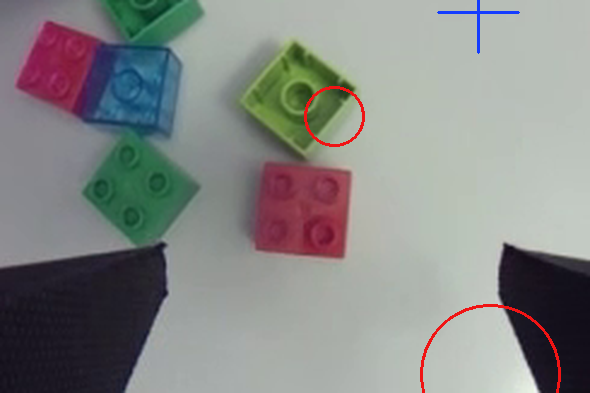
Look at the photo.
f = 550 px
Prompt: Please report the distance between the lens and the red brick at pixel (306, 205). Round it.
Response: 19 cm

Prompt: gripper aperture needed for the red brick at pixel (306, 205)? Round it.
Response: 3 cm

